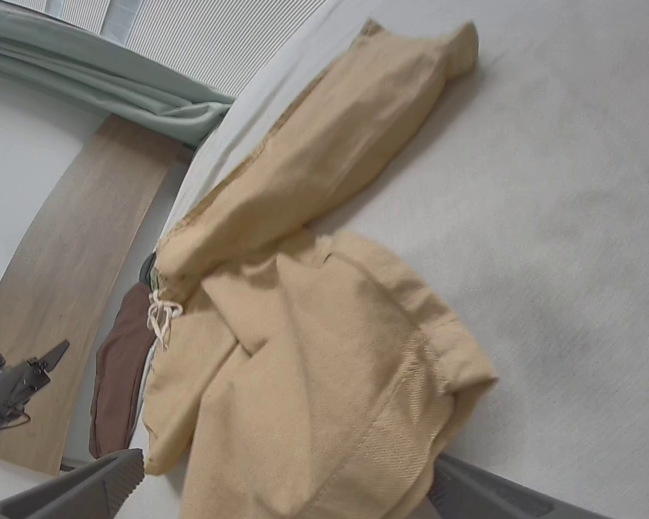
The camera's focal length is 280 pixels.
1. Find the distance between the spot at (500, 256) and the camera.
9.9 cm
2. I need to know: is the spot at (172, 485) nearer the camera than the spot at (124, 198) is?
yes
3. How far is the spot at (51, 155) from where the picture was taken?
84.5 cm
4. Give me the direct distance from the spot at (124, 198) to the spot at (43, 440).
94.6 cm
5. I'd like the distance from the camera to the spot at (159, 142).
118.6 cm
